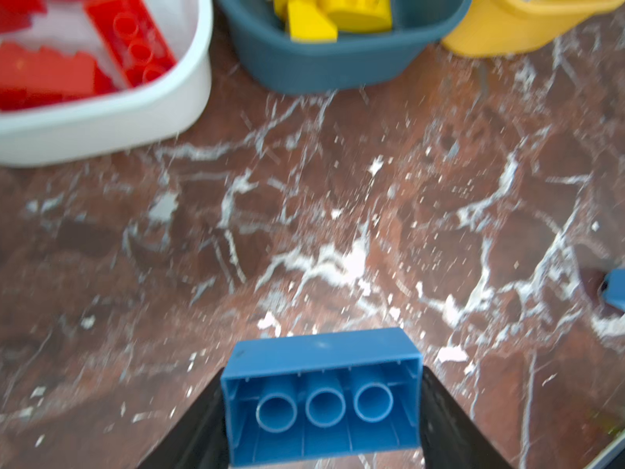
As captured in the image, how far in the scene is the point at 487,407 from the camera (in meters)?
0.214

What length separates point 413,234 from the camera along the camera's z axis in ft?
0.699

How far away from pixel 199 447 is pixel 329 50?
16.2 cm

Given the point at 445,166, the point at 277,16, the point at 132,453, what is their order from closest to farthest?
the point at 132,453 → the point at 277,16 → the point at 445,166

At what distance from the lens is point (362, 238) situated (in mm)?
205

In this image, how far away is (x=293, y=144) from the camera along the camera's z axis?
0.656 ft

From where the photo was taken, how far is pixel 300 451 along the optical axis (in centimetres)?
8.8

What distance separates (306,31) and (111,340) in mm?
220

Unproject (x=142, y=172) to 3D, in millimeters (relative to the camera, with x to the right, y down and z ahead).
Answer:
(-112, -38, 180)

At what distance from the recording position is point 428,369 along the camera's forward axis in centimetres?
8.8

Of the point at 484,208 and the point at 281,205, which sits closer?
the point at 281,205

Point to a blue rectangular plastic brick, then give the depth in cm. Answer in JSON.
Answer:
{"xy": [319, 405], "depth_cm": 9.0}

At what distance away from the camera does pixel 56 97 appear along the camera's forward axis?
147mm

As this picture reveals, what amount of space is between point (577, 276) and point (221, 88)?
355 mm

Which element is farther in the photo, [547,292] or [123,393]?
[547,292]

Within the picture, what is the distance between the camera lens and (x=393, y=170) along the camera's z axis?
21.4cm

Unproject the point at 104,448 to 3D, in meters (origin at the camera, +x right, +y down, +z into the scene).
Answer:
(-0.124, 0.120, 0.165)

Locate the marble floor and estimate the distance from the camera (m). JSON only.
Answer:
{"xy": [317, 203], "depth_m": 0.200}

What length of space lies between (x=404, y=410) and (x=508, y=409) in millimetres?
205
